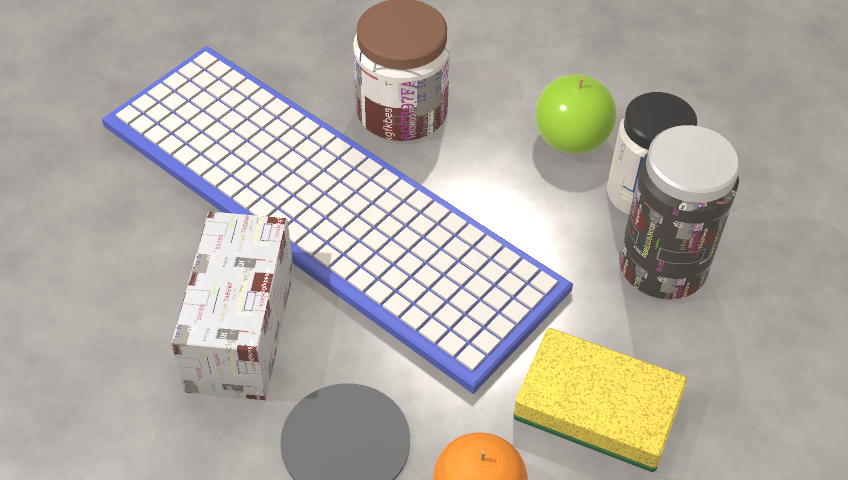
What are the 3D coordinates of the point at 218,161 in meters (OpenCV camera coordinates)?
(-0.181, -0.069, 1.032)

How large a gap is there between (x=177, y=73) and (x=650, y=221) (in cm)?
47.2

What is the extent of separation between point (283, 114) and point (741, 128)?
42.3 centimetres

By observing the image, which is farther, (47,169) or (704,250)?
(47,169)

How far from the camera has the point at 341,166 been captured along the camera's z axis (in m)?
1.029

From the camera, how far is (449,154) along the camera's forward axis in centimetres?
106.2

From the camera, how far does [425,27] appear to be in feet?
3.322

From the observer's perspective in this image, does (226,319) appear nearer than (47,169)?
Yes

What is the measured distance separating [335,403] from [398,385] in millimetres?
52

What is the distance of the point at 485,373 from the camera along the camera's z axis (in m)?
0.904

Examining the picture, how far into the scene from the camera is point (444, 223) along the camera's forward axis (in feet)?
3.249

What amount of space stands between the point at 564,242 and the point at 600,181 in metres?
0.079

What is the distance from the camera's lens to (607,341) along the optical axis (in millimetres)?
939

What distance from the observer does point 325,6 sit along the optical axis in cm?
118.5

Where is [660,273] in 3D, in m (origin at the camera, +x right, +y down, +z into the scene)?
(0.189, 0.027, 0.935)

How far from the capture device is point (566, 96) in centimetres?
102.0

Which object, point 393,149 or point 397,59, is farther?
point 393,149

